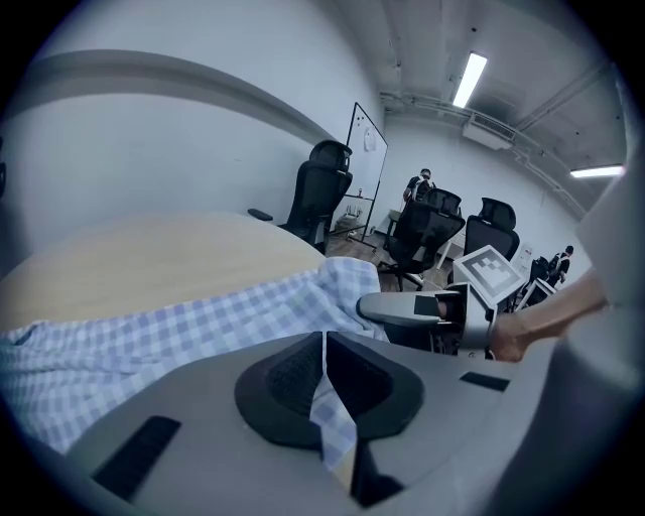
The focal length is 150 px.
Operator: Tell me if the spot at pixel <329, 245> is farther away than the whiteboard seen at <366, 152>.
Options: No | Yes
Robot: Yes
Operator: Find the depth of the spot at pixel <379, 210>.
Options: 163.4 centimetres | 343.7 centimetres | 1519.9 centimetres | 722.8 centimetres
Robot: 343.7 centimetres
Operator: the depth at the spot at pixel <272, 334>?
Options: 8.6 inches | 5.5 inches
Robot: 5.5 inches
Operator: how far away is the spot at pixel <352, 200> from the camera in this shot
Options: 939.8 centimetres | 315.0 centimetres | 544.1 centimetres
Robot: 315.0 centimetres
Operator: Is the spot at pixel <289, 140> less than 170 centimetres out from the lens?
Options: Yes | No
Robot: Yes
